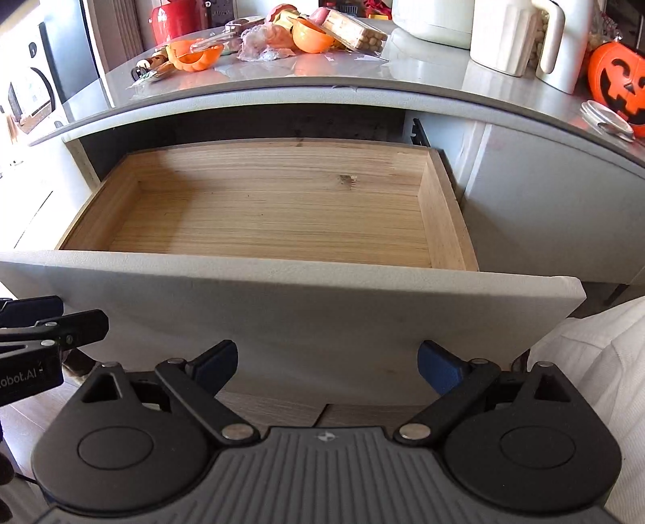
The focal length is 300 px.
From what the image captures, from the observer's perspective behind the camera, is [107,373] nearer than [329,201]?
Yes

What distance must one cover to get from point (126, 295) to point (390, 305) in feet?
0.370

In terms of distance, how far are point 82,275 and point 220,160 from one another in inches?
10.36

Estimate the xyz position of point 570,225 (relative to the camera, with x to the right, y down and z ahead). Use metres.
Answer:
(0.296, -0.055, 0.270)

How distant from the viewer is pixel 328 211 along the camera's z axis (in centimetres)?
33.2

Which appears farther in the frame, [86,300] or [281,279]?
[86,300]

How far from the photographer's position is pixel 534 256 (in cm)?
32.2

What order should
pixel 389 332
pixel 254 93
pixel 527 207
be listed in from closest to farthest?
pixel 389 332
pixel 254 93
pixel 527 207

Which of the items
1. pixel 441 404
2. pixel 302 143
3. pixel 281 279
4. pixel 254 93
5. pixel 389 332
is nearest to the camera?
pixel 441 404

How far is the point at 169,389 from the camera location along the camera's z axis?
0.223ft

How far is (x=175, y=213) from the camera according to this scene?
0.337m

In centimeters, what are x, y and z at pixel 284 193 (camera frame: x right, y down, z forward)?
(-4.9, -9.2, 34.8)

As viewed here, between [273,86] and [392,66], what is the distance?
0.351 feet

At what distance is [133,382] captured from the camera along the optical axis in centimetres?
7.2

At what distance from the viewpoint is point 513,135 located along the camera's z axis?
0.202 meters

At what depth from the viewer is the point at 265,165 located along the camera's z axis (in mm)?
338

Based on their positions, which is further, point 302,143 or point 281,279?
point 302,143

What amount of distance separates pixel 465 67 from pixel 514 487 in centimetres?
34.8

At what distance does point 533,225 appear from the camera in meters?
0.280

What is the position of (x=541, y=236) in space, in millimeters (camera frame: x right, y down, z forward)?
(261, -42, 292)

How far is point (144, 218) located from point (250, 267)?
31.9 centimetres

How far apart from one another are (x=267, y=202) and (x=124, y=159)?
21.4 centimetres

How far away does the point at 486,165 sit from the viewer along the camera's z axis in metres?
0.231
